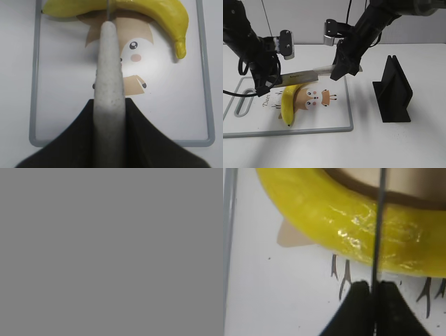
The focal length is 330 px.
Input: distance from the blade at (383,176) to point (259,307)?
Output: 4.5 inches.
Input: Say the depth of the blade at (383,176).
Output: 7.0 inches.
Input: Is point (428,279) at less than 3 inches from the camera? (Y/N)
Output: N.
